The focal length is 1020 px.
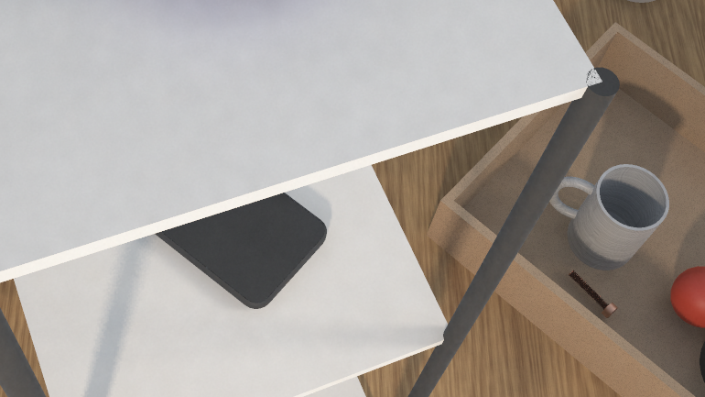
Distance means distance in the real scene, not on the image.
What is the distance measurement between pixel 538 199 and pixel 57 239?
0.749 ft

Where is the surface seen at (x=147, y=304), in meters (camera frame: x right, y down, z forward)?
(-0.129, 0.067, 0.644)

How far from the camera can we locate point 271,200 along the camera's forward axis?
67.9 cm

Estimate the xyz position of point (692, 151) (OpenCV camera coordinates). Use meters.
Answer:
(0.369, -0.051, 1.107)

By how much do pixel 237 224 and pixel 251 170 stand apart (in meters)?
0.31

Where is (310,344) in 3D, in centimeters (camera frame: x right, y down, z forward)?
(-2.6, 9.2, 64.4)

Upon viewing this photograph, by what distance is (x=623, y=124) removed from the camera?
1.11m

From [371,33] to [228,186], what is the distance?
0.09 m

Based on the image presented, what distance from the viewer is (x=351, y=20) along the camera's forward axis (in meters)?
0.40

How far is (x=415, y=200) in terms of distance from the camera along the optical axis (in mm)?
1043

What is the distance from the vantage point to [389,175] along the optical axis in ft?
3.46

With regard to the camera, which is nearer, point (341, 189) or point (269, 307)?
point (269, 307)

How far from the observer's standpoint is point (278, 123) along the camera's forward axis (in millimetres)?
376

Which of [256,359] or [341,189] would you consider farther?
[341,189]

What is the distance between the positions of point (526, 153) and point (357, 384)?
0.32 m

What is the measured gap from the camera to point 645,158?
109.6cm

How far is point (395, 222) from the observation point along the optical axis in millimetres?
691

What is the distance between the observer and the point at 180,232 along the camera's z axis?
66.1 cm

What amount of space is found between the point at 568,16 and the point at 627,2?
7.9 centimetres

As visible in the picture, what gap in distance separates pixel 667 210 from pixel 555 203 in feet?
0.36
